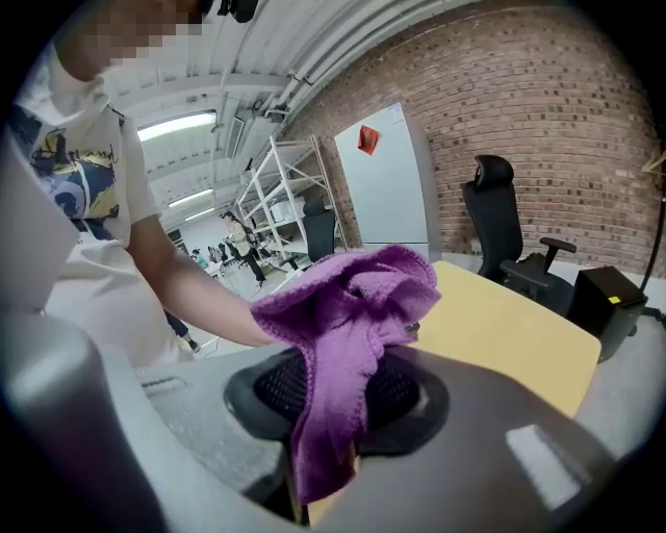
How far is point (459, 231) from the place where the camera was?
1.156m

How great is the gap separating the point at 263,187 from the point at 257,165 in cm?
61.4

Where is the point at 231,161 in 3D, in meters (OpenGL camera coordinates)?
(-2.477, 2.345, -2.910)

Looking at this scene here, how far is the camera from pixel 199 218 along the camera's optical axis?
162.39 inches

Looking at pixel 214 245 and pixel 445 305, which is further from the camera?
pixel 214 245

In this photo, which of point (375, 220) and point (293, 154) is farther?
point (293, 154)

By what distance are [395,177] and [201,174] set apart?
4.268 m

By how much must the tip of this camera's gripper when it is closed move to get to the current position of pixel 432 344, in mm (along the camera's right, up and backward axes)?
(210, -123, -181)

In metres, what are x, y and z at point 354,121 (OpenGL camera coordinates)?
(0.171, 1.453, -1.303)

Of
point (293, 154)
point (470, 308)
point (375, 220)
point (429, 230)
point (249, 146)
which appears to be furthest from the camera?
point (249, 146)

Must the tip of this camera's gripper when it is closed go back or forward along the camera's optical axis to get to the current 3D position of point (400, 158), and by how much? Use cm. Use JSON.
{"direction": "forward", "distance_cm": 63.6}

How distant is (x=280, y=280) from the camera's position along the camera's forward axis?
286.9 centimetres

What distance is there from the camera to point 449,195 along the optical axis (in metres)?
1.087

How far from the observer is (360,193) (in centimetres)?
103.2

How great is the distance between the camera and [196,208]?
396.7 centimetres

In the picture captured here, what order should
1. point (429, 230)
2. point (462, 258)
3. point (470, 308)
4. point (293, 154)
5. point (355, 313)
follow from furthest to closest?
1. point (293, 154)
2. point (462, 258)
3. point (429, 230)
4. point (470, 308)
5. point (355, 313)

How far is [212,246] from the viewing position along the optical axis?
14.893 feet

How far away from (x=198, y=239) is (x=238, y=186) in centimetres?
223.5

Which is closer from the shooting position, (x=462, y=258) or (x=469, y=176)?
(x=469, y=176)

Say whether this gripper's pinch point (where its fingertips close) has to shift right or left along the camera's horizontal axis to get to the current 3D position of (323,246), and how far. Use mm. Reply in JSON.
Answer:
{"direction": "left", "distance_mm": 133}

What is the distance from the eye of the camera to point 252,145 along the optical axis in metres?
2.190

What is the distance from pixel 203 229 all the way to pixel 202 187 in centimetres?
148.7

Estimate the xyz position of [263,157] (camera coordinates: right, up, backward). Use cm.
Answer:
(-155.7, 220.6, -279.7)

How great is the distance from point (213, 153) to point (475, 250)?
4008 millimetres

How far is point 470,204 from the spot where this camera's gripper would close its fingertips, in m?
0.879

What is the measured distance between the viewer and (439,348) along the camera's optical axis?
27.1cm

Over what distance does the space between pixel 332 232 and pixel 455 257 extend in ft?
3.801
